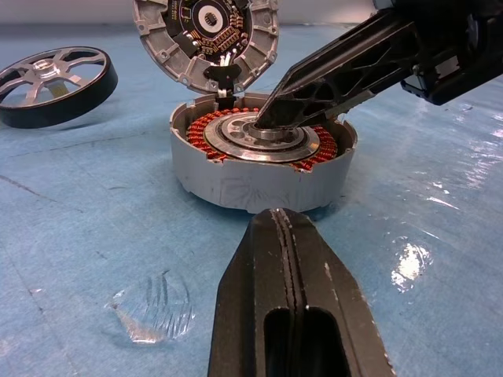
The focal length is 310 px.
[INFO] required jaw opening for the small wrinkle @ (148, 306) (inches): 0.9
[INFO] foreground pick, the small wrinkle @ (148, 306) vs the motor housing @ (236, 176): small wrinkle
